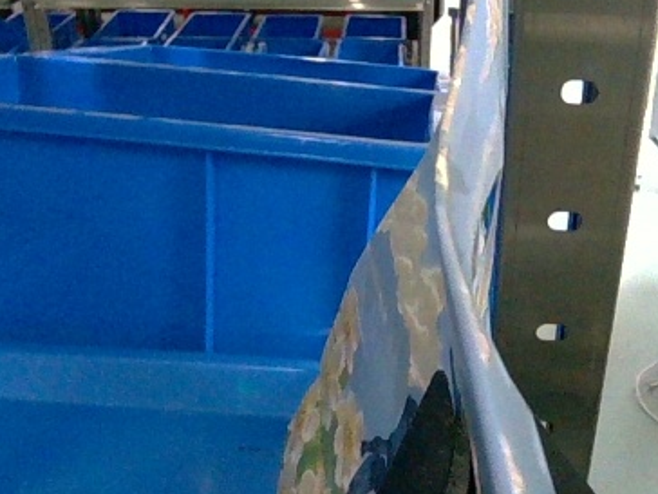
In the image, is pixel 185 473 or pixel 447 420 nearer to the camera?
pixel 447 420

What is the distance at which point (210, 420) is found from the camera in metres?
0.450

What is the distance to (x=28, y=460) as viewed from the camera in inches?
16.58

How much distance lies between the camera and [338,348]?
15.9 centimetres

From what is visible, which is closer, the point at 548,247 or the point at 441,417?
the point at 441,417

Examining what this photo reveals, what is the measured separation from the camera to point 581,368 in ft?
0.942

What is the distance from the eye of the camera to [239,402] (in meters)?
0.456

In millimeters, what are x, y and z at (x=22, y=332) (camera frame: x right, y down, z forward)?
(-194, 54, 487)

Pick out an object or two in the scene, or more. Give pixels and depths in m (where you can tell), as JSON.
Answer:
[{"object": "steel post", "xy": [590, 49], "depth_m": 0.239}, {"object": "flower-printed bag", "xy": [355, 391]}]

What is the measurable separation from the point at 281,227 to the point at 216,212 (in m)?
0.040

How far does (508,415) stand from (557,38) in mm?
191

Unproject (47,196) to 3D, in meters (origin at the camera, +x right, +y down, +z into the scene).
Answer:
(-0.168, -0.031, 0.455)

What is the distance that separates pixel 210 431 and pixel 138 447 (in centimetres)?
4.1

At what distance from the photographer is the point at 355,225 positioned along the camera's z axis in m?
0.436

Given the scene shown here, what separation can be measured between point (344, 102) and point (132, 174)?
352 millimetres

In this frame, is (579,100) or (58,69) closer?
(579,100)

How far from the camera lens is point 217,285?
456mm

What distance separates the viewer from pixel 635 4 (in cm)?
23.5
